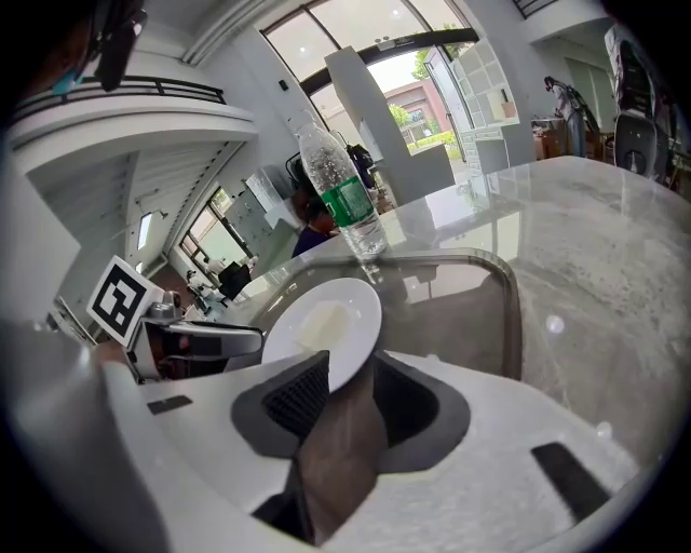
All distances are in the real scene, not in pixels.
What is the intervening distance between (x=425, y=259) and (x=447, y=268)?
0.106ft

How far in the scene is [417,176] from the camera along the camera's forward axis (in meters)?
1.314

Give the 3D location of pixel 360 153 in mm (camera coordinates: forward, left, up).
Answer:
(2162, -166, 1767)

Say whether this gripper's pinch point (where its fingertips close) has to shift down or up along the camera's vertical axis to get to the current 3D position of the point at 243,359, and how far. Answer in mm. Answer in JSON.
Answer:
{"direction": "down", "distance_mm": 87}

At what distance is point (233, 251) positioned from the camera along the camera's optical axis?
12.782 feet

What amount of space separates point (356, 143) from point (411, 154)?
1.811 metres

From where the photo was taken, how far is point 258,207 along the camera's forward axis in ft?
8.580

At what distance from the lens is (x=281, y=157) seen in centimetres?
242.3

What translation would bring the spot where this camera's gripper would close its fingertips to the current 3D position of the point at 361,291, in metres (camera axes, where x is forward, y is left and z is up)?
(0.059, -0.019, 0.032)

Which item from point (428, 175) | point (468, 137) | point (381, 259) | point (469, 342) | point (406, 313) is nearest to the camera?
point (469, 342)

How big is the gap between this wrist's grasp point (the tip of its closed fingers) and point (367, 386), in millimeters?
47

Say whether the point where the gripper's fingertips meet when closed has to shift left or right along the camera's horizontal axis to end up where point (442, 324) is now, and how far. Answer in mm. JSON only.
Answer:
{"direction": "right", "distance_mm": 86}

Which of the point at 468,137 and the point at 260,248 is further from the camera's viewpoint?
the point at 260,248

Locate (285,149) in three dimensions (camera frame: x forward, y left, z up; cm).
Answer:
(235.0, 110.5, 210.4)

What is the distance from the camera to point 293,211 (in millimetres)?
2584

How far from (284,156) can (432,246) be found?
3.218 metres

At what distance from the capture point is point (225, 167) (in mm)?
2520

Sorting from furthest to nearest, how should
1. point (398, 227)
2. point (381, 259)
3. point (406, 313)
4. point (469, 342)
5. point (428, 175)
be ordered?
point (428, 175) → point (398, 227) → point (381, 259) → point (406, 313) → point (469, 342)

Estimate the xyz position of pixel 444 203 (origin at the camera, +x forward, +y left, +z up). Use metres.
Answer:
(0.284, -0.189, 0.133)

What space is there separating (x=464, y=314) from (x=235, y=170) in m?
3.949

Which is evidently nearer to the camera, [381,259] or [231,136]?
[381,259]

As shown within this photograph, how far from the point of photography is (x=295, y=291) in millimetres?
305

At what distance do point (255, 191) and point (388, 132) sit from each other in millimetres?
2382

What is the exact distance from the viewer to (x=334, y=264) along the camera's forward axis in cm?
30.9

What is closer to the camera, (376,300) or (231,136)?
(376,300)

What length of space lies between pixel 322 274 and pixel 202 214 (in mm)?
5143

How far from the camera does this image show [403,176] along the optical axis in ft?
4.367
